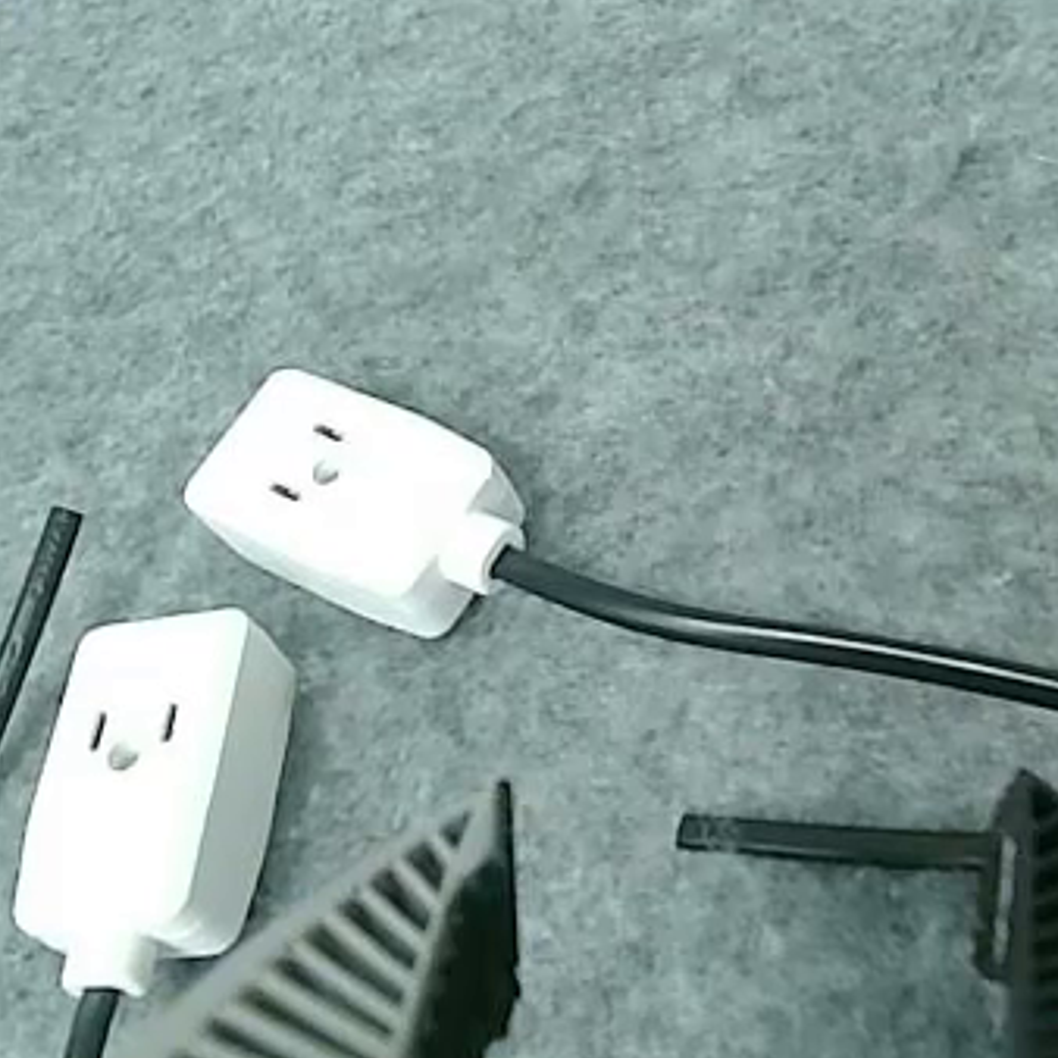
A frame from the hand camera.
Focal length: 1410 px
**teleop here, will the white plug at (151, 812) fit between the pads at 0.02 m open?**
no

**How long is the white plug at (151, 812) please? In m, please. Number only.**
0.055

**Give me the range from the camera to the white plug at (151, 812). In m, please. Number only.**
0.204

